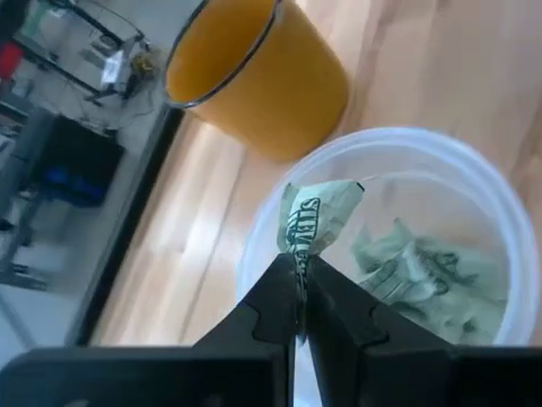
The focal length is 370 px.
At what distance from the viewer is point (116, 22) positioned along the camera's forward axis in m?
3.324

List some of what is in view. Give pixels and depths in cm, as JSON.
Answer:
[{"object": "crumpled sachet", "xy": [299, 254], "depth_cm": 10.5}, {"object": "translucent cup", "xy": [489, 236], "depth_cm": 17.9}, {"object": "amber cup", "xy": [253, 74], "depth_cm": 21.1}]

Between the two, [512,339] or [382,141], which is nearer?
[512,339]

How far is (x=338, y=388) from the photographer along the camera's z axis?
0.234 ft

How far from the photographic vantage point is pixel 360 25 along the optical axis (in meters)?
0.294

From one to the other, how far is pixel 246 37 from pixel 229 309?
0.206 metres

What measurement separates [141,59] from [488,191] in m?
3.173

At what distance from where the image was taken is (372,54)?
0.275 meters

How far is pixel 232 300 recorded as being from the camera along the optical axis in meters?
0.272

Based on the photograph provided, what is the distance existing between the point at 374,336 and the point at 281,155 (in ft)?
0.749

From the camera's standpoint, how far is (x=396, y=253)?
172 millimetres

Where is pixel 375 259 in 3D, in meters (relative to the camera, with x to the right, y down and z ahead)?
(0.050, 0.027, 0.175)

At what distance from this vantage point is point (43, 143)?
7.388 ft

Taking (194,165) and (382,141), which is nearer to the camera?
(382,141)

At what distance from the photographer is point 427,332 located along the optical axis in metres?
0.063

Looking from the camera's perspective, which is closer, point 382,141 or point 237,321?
point 237,321

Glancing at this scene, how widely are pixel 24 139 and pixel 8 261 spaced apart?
3.132 ft

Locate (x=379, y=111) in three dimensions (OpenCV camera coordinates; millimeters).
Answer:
(74, -63, 251)
